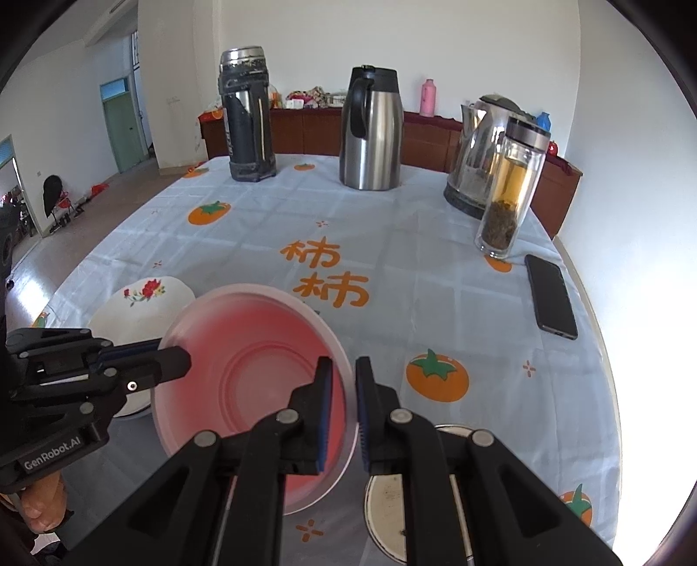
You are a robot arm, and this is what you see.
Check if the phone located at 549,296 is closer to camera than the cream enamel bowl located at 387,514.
no
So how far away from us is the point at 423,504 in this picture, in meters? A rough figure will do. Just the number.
0.04
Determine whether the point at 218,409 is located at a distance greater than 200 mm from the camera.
no
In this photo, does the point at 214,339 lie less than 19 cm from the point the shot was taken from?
yes
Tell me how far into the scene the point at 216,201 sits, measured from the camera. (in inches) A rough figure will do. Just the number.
19
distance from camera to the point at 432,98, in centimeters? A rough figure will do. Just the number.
166
